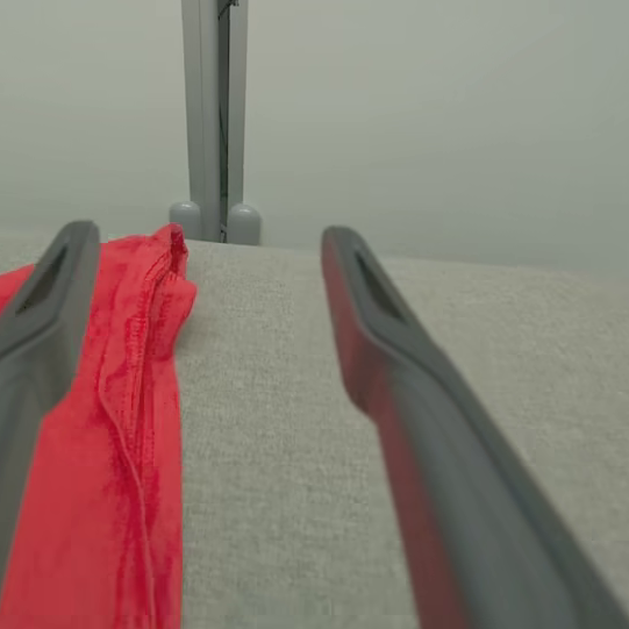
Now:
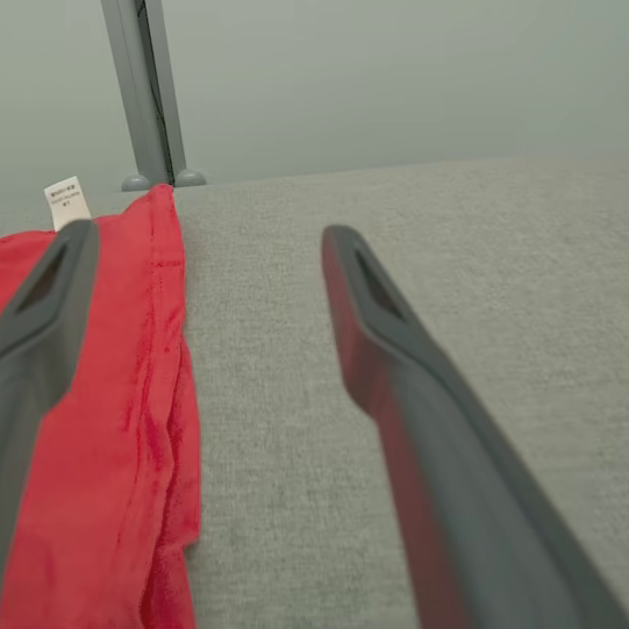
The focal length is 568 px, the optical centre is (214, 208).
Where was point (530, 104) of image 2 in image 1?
out of view
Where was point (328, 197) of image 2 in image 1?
[420, 306]
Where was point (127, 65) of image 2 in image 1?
[197, 84]
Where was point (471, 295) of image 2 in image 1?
[612, 512]
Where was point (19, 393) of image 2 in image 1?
on the gripper
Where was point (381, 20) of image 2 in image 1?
[491, 79]
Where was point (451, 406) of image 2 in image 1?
on the gripper
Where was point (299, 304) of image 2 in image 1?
[384, 478]
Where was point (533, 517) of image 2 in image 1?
on the gripper
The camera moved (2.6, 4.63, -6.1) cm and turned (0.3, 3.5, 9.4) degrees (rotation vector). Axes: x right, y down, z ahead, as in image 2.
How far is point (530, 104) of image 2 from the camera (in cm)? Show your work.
In image 1: out of view, so can't triangulate
Depth by eye ≈ 65.1 cm
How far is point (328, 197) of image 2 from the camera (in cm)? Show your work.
In image 1: (420, 306)
Lens distortion: small
Corrected for the turn = (420, 306) rotated by (-0.3, -3.5, -9.4) degrees = (395, 276)
Shift in y = 276 - 197 = 79 px
Pixels from centre = 276 - 208 = 68 px
Depth = (focal length * move down - pixels from centre * move ahead) / shift = (568 * 4.63 - 68 * (-6.1)) / 79 = (2629.84 - (-414.8)) / 79 = 3044.64 / 79 = 38.5 cm
